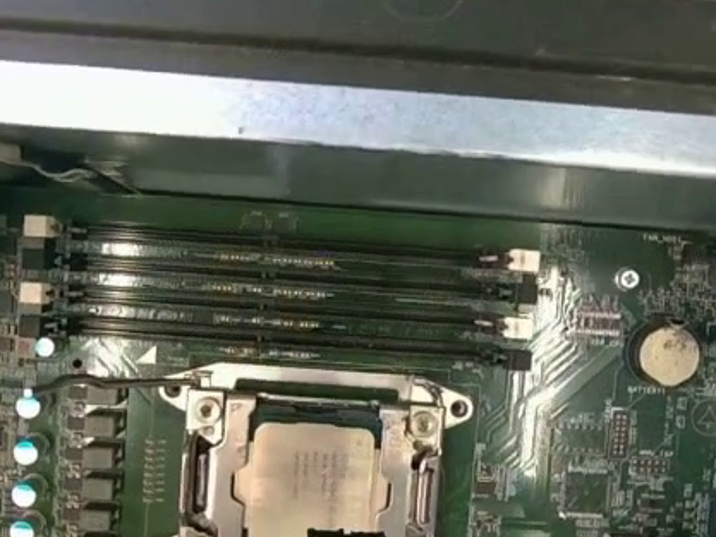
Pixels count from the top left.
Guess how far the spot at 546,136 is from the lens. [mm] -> 76 mm
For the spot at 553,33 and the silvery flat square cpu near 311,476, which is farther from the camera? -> the silvery flat square cpu near 311,476
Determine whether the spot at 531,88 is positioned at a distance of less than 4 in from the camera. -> yes
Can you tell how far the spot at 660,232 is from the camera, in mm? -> 231 mm
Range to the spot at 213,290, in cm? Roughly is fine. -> 22 cm
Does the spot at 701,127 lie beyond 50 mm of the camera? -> yes
